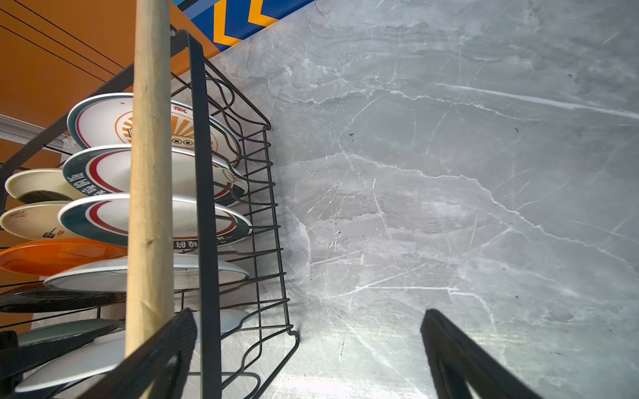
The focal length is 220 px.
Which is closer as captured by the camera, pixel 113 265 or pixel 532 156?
pixel 113 265

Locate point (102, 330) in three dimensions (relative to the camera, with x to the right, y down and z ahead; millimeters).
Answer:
(-191, 118, 204)

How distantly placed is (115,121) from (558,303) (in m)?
0.447

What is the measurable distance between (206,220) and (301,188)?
0.535 ft

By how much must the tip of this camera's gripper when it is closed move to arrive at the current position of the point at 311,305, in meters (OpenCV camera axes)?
(0.000, 0.076, 0.176)

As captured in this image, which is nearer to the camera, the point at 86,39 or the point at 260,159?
the point at 260,159

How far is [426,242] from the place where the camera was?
23.3 cm

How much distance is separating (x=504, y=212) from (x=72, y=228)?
0.424 meters

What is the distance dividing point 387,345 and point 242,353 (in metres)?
0.188

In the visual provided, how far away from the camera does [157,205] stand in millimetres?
113

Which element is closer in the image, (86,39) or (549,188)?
(549,188)

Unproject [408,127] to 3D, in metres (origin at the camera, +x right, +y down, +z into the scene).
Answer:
(0.113, -0.072, 0.263)

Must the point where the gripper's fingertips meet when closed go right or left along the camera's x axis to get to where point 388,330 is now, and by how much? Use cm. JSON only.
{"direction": "right", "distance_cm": 8.0}

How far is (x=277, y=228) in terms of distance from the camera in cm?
30.3

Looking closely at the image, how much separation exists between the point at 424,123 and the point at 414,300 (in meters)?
0.181

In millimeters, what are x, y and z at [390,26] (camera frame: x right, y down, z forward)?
(104, -206, 296)

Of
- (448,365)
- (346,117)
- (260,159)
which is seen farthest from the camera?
(260,159)

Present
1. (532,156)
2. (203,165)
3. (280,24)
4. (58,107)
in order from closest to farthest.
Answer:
(203,165)
(532,156)
(280,24)
(58,107)

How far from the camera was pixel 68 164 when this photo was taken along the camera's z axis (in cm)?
20.5

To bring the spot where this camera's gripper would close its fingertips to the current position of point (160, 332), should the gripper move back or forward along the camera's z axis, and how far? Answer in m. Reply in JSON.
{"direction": "back", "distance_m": 0.017}

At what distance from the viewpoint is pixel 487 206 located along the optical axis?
218mm

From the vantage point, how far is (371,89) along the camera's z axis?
0.290 meters

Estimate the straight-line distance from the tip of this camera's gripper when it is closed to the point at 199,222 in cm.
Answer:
9.9

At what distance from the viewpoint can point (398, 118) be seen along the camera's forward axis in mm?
269

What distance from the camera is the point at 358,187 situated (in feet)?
0.898

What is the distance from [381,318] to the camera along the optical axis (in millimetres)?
237

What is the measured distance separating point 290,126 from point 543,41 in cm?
29.0
